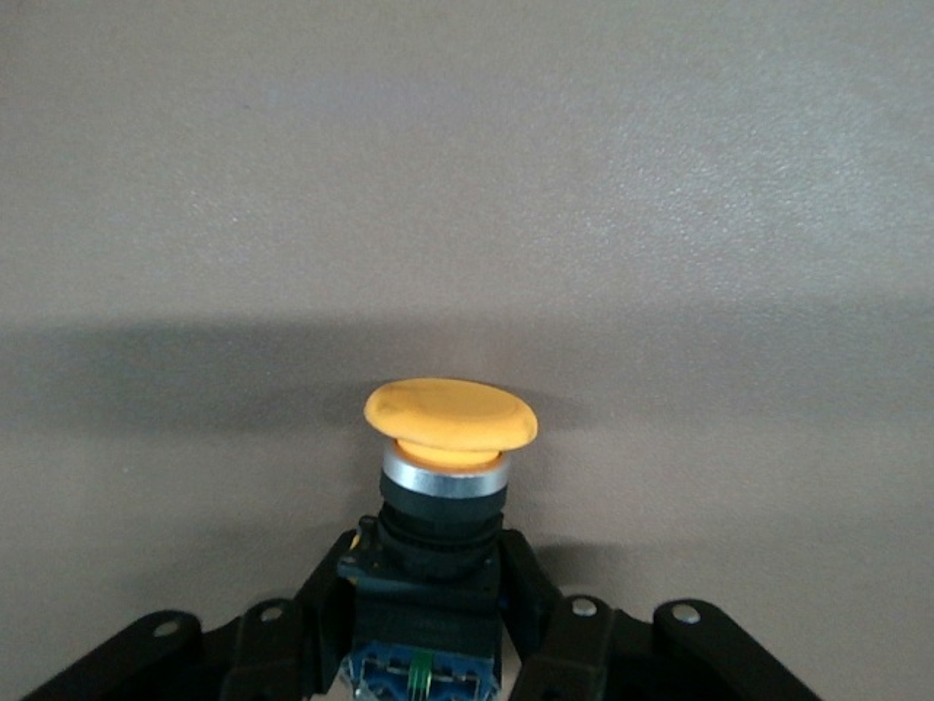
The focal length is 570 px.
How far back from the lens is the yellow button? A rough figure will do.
119 millimetres.
